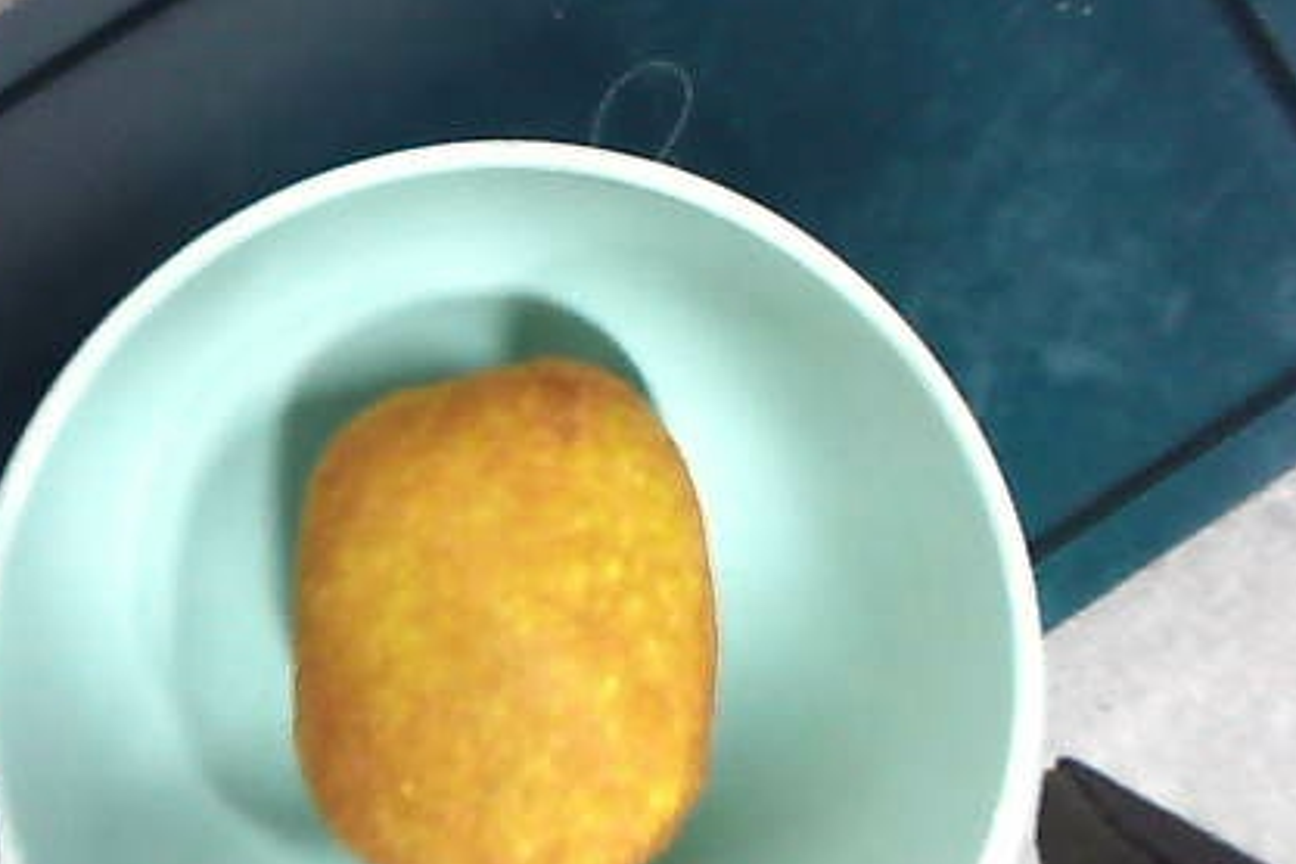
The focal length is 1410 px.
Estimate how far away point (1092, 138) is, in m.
0.22
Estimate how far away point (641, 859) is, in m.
0.18
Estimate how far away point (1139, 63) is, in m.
0.22
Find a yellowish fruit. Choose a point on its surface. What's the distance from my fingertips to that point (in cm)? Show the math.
Where the fingertips would meet: at (535, 807), depth: about 12.3 cm
Yellowish fruit: at (508, 629), depth: about 16.9 cm
Forward = object depth - fingertip depth = 16.9 - 12.3 = 4.6 cm
Right of the fingertips: about -0.3 cm
Down from the fingertips: about -1.0 cm
Total distance = sqrt(forward^2 + right^2 + down^2) = sqrt(4.6^2 + (-0.3)^2 + (-1.0)^2) = 4.7 cm
